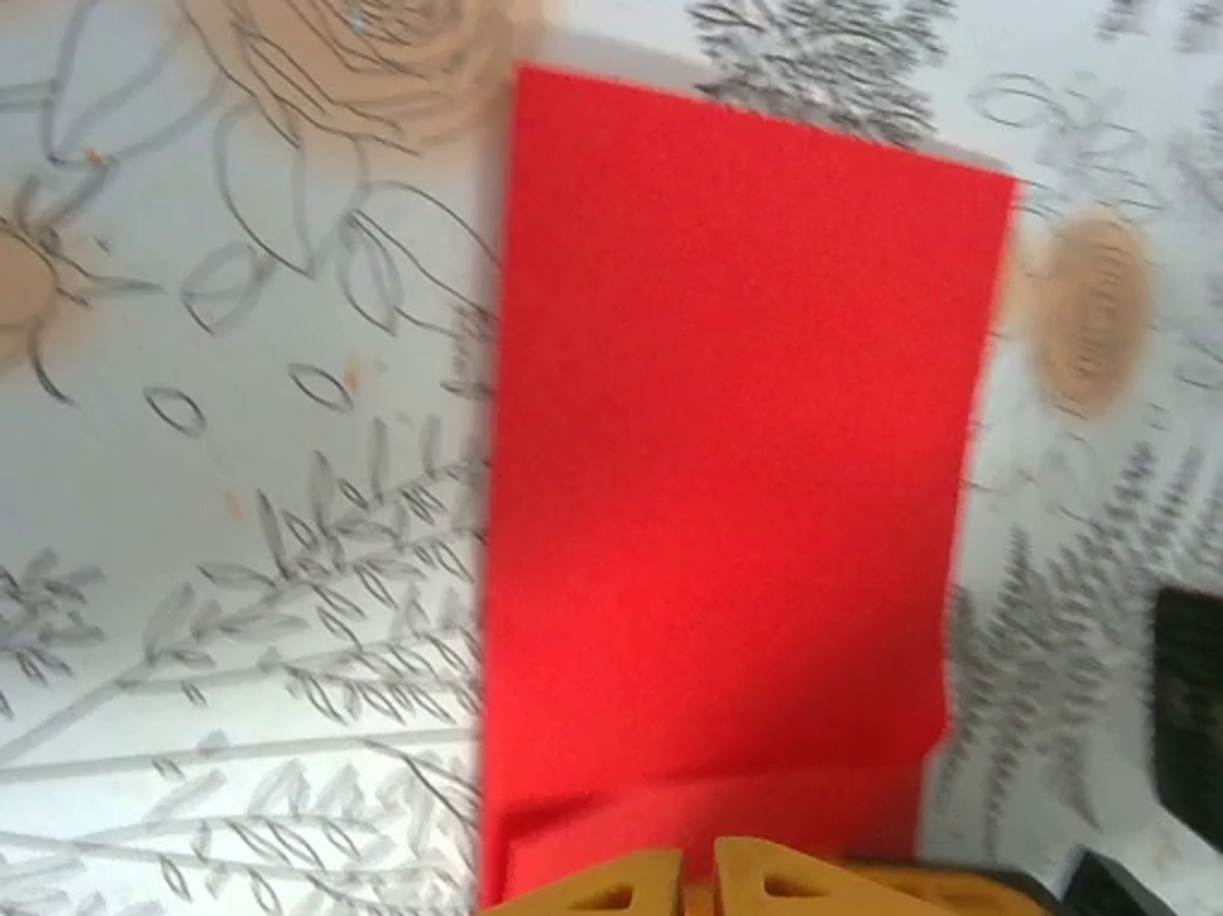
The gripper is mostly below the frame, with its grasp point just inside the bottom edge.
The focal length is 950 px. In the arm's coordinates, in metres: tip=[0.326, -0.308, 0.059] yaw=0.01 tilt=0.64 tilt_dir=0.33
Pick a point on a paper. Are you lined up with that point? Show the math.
Paper: pixel (738, 441)
Where the gripper would land if it went straight down: (496, 716)
Error right in the picture ≈ 0.041 m
Error up in the picture ≈ 0.035 m
Picture right, in the arm's axes = (cos(yaw), sin(yaw)) = (cos(0.01), sin(0.01)) = (1.000, 0.010)
Picture up, in the arm's axes = (-sin(yaw), cos(yaw)) = (-0.010, 1.000)
Move = error right × picture right + error up × picture up = 0.041 × (1.000, 0.010) + 0.035 × (-0.010, 1.000) = (0.041, 0.035) m
Goal = tip + move = (0.326, -0.308) + (0.041, 0.035) = (0.367, -0.273) m
Distance to move = √(0.041² + 0.035²) = 0.054 m
Lined up (within 0.02 m)? 0.054 ≥ 0.02, so no
